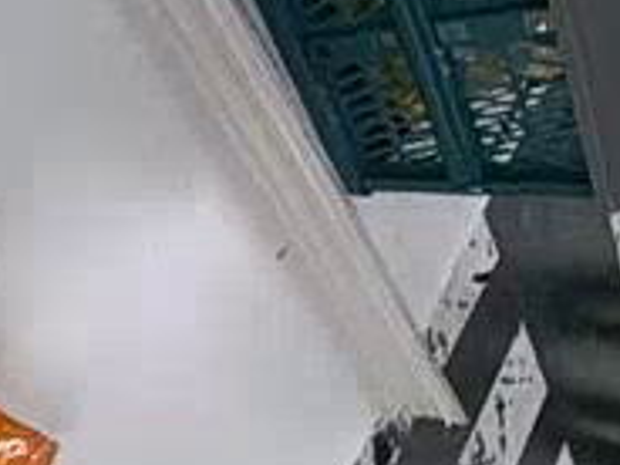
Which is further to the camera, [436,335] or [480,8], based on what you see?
[436,335]

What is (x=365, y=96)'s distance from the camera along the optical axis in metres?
0.355

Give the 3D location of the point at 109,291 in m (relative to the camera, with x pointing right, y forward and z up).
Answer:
(-0.078, 0.277, -0.023)

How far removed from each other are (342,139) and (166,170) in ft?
0.346

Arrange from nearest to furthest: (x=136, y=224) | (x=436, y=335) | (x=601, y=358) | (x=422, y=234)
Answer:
(x=136, y=224) < (x=422, y=234) < (x=436, y=335) < (x=601, y=358)

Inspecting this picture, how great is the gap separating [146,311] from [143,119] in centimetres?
7.8

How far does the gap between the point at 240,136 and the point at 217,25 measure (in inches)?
2.35

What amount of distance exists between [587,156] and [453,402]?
0.570 ft

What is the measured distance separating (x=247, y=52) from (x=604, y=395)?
3.486 m

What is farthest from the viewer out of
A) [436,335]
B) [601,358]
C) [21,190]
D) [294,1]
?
[601,358]

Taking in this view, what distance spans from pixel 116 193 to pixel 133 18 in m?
0.068

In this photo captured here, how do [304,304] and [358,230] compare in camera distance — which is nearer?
[358,230]

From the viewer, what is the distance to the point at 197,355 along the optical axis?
1.044ft

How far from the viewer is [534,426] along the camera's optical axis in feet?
9.227

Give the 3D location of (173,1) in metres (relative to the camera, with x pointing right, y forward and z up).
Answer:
(-0.051, 0.268, 0.086)

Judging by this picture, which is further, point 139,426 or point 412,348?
point 412,348

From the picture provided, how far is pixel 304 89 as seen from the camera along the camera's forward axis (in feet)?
1.154

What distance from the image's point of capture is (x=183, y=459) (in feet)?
1.039

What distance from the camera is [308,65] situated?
34.3cm

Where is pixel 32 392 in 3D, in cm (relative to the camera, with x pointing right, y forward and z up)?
(-10.1, 25.2, -5.8)

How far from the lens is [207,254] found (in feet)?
1.047

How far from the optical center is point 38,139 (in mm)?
247

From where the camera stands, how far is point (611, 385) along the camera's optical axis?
3509mm
